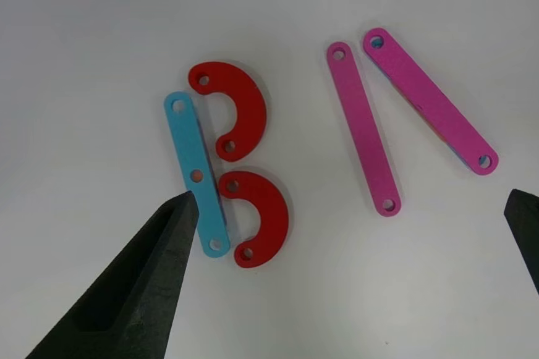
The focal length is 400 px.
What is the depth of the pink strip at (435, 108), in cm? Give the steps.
True span: about 13.1 cm
Opposite edges: (367, 32), (492, 171)
Apparent span = sqrt((492 - 367)^2 + (171 - 32)^2) = 187 px
Distance = focal length * true span / apparent span = 400 * 13.1 / 187 = 28.0 cm
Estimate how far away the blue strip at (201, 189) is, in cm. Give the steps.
True span: about 12.0 cm
Opposite edges: (175, 92), (219, 256)
Apparent span = sqrt((219 - 175)^2 + (256 - 92)^2) = 170 px
Distance = focal length * true span / apparent span = 400 * 12.0 / 170 = 28.2 cm
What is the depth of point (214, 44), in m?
0.288
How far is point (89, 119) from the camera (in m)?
0.294
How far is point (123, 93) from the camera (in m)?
0.292
